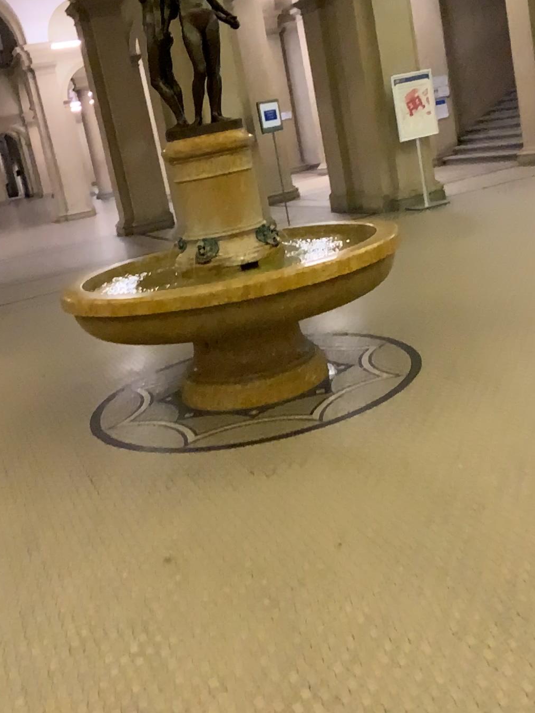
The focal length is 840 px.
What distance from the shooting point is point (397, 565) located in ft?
9.21

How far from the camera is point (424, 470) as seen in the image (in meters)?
3.47

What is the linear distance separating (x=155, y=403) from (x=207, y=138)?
152cm

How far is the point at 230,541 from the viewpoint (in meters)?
3.18

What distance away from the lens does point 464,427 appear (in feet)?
12.5

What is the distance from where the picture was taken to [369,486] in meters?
3.42

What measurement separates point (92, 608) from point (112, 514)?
740mm

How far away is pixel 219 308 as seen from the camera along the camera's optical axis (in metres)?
3.94

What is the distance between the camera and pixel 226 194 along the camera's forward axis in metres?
4.54

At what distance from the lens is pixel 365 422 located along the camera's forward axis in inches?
162

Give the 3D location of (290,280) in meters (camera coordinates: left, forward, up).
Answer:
(-0.11, 4.05, 0.37)

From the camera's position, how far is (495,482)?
324 centimetres

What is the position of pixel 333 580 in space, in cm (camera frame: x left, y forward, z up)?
(-21, 278, -72)

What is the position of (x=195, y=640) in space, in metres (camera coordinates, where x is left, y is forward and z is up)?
(0.22, 2.61, -0.85)
